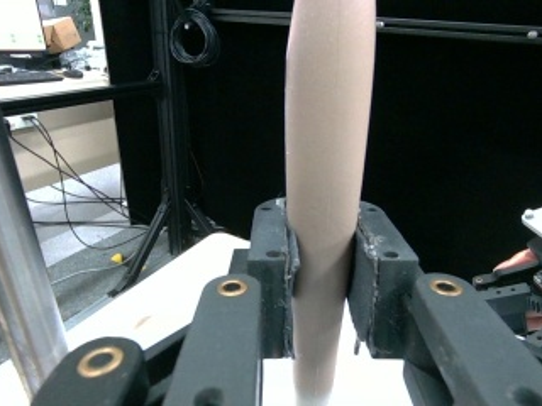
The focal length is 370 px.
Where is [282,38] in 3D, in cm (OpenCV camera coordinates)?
(3.6, -52.4, 115.9)

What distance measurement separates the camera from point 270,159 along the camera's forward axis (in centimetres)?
134.2

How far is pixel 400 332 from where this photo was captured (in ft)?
0.26

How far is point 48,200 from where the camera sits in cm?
201.6

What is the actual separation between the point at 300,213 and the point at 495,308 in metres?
0.26

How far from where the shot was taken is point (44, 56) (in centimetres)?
165.7

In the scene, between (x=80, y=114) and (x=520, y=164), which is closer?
(x=520, y=164)

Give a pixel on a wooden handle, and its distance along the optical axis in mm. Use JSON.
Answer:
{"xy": [329, 170], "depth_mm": 82}

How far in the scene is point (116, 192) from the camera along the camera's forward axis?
2069 mm

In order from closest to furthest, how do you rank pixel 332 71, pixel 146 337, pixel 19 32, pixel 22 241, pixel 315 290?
pixel 332 71 < pixel 315 290 < pixel 22 241 < pixel 146 337 < pixel 19 32

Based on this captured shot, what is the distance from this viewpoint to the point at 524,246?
3.387ft

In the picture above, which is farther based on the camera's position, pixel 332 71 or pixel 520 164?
pixel 520 164

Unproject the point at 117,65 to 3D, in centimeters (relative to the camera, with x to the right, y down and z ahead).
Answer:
(-50.6, -45.8, 122.7)

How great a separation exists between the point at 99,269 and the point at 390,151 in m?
1.26

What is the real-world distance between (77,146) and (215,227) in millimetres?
684

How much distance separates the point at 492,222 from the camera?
105.2 centimetres

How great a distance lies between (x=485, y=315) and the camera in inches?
2.38

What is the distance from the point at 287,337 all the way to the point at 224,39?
1.32 metres
